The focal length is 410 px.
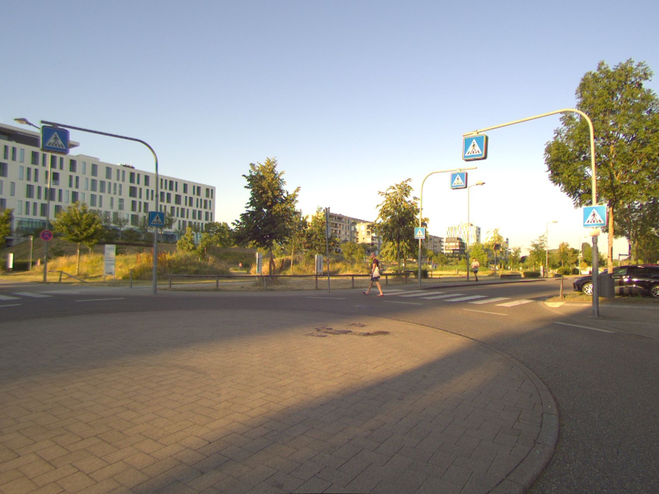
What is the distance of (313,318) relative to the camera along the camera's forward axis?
30.4ft

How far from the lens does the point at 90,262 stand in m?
34.4

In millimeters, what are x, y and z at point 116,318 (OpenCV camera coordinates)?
(-4806, 1563, 9135)

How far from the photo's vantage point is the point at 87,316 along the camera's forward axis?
30.8ft

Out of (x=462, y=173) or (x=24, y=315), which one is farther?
(x=462, y=173)

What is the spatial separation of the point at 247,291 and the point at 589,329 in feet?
37.8

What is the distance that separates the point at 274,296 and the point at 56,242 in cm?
6857

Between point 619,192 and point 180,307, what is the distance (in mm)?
18478

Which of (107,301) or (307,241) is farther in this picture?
(307,241)

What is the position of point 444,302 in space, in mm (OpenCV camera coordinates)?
(3910, 1803, 13782)

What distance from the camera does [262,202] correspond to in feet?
70.3

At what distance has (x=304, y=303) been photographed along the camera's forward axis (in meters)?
12.2

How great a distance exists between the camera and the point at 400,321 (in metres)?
9.04

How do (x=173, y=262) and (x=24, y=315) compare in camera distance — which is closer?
(x=24, y=315)

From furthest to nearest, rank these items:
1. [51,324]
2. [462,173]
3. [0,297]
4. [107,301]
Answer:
[462,173] → [0,297] → [107,301] → [51,324]

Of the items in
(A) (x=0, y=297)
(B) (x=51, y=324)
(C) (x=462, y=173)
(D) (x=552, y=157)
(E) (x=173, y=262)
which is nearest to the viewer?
(B) (x=51, y=324)

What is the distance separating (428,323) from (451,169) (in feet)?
47.6

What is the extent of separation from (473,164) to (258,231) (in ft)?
38.1

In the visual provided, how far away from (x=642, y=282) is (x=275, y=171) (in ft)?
62.2

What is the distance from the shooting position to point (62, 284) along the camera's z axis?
745 inches

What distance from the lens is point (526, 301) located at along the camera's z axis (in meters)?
14.7

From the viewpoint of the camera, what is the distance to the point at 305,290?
17038 mm

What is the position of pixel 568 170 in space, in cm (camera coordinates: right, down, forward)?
(956, -293, 1627)
